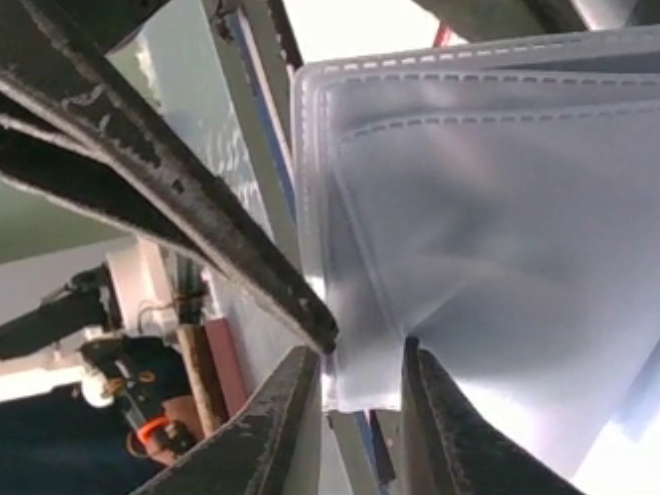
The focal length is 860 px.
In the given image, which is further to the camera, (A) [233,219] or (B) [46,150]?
(B) [46,150]

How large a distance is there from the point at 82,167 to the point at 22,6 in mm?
45

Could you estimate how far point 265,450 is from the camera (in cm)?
9.5

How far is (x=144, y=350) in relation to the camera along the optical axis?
3.721 ft

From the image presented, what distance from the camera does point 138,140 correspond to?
0.363 ft

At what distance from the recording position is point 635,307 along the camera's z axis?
0.129 metres

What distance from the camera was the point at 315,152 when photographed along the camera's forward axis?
111mm

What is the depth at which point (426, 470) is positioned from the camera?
0.329 feet

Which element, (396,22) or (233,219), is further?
(396,22)

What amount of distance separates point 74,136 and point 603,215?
7.1 cm

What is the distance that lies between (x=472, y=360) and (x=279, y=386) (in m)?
0.035

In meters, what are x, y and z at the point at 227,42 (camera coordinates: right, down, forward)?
(-0.053, -0.108, 0.458)

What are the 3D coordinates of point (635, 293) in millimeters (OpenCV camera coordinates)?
(46, 7, 126)

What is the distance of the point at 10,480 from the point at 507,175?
3.699ft

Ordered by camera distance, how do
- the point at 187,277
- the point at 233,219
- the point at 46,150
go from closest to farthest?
the point at 233,219 → the point at 46,150 → the point at 187,277

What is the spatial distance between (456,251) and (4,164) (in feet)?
0.276

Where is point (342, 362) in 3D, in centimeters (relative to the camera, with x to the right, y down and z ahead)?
(0.2, 1.8, 13.6)

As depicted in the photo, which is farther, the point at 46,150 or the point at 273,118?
the point at 273,118

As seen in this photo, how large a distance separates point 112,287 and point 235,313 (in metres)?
0.483

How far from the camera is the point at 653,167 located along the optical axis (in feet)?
0.359

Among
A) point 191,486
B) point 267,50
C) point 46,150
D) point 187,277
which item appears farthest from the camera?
point 187,277

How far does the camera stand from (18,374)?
3.647 feet

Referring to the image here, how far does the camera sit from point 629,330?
13.2 cm
